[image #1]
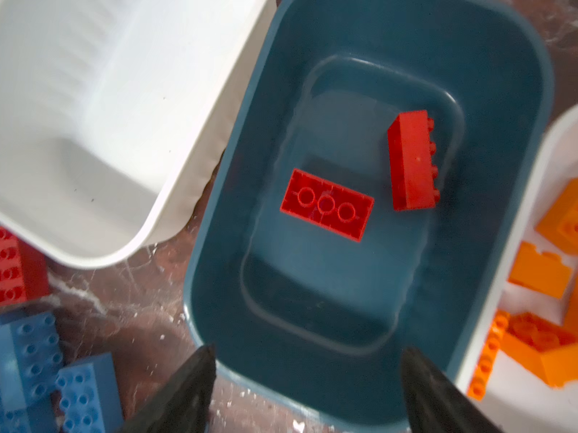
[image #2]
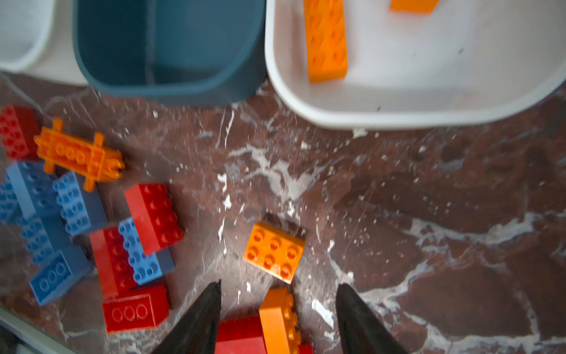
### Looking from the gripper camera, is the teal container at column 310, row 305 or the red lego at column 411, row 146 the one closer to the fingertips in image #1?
The teal container.

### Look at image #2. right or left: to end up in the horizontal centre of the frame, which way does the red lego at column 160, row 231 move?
Right.

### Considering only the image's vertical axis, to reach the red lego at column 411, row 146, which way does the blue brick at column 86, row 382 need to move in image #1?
Up.

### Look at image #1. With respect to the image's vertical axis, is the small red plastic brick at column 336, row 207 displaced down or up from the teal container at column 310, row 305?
Up.

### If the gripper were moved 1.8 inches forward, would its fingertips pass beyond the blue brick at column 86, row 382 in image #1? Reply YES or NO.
NO.

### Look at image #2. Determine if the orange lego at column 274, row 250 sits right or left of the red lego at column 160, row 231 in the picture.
Right.

